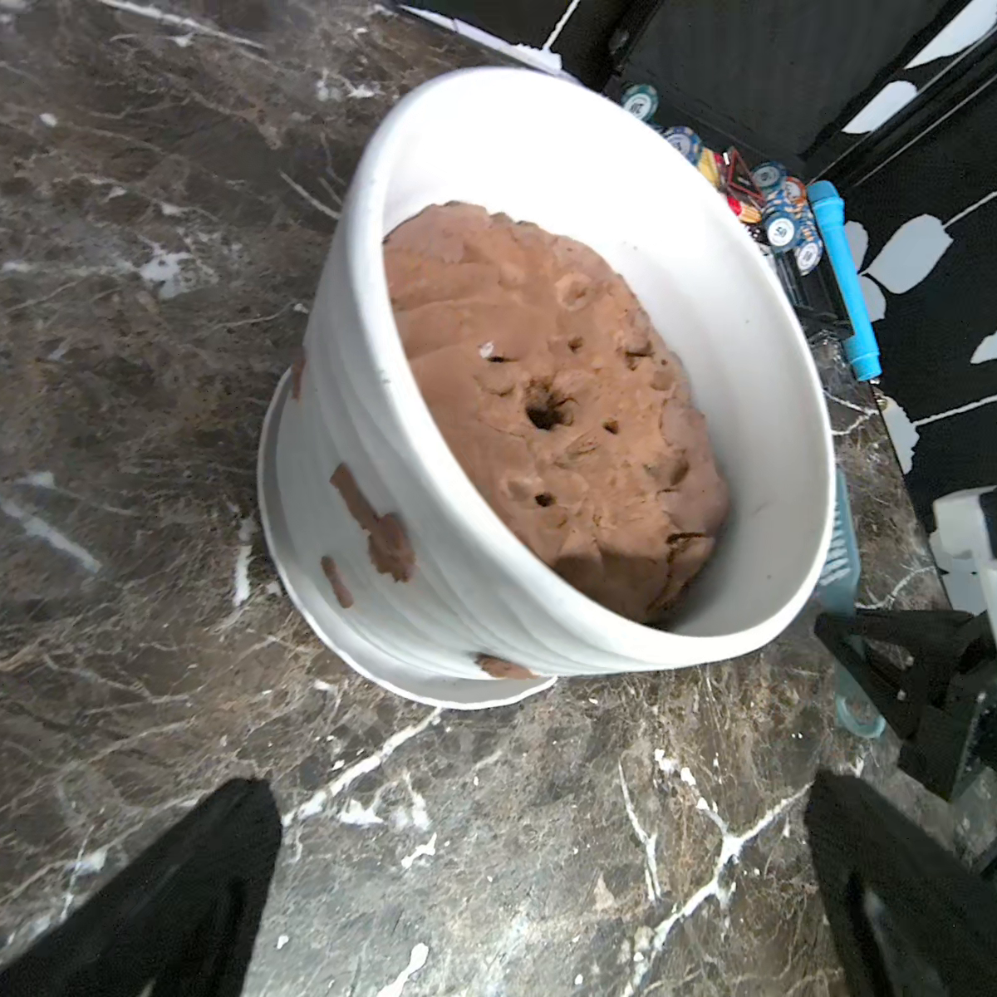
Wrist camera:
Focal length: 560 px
Operator: to point at the white ribbed ceramic pot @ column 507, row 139 how must the gripper move in left right and up down
Options: 0.013 m left, 0.101 m up | 0.013 m left, 0.101 m down
Robot: 0.013 m left, 0.101 m up
Operator: What depth does the camera see the white ribbed ceramic pot at?
Options: 0.048 m | 0.022 m | 0.221 m | 0.103 m
Robot: 0.221 m
